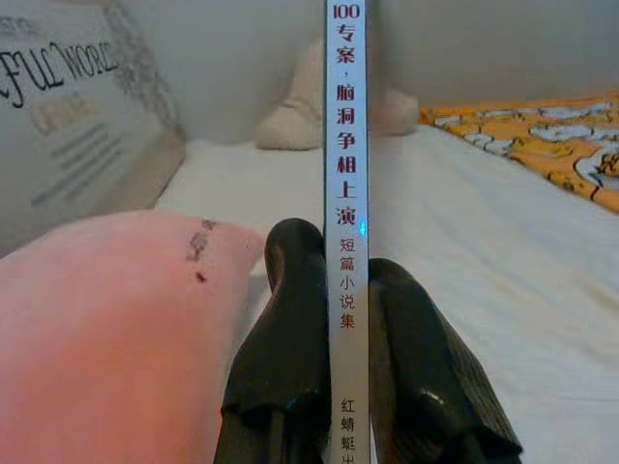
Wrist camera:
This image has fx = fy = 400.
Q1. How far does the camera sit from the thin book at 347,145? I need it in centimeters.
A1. 8.5 centimeters

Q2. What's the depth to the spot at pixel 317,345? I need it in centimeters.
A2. 6.4 centimeters

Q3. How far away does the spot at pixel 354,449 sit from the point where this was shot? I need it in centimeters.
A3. 7.9 centimeters

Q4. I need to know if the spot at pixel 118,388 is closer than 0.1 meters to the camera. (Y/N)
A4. N

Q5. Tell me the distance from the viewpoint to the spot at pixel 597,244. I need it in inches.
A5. 21.2 inches

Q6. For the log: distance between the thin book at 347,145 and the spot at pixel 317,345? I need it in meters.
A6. 0.043 meters

